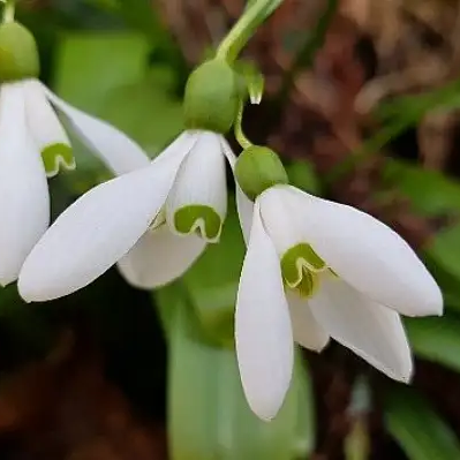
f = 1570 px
3D distance between the white petal at x=262, y=325 and the snowdrop flower at x=318, y=286 ... 1.6 centimetres
lens-to-spot at x=280, y=233 distance ... 17.5 centimetres
the snowdrop flower at x=318, y=286 camera range ... 18.5 centimetres
